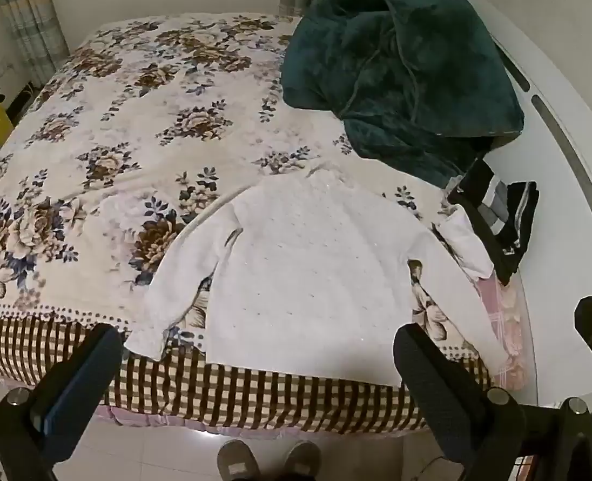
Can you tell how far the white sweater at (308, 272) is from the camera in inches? 29.5 inches
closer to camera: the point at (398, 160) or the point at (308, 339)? the point at (308, 339)
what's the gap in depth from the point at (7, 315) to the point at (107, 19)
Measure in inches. 35.0 inches
